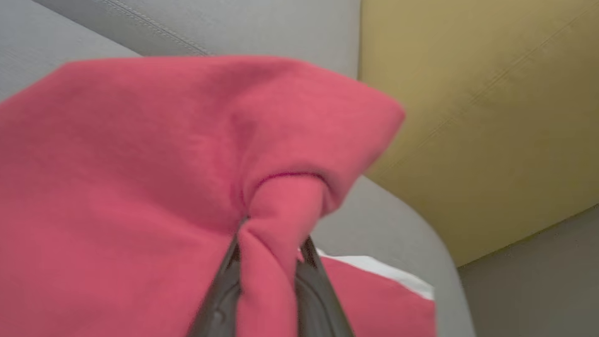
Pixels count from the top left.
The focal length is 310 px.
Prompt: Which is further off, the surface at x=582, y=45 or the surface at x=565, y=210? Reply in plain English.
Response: I think the surface at x=565, y=210.

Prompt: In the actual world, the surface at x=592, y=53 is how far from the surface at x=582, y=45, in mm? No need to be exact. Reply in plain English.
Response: It comes to 14 millimeters.

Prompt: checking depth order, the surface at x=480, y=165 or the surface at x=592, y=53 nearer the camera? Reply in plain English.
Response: The surface at x=592, y=53 is closer to the camera.

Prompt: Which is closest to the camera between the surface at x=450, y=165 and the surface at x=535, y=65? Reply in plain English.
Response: Closer: the surface at x=535, y=65

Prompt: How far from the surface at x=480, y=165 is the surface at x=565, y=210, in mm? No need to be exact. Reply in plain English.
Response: They're about 168 millimeters apart.

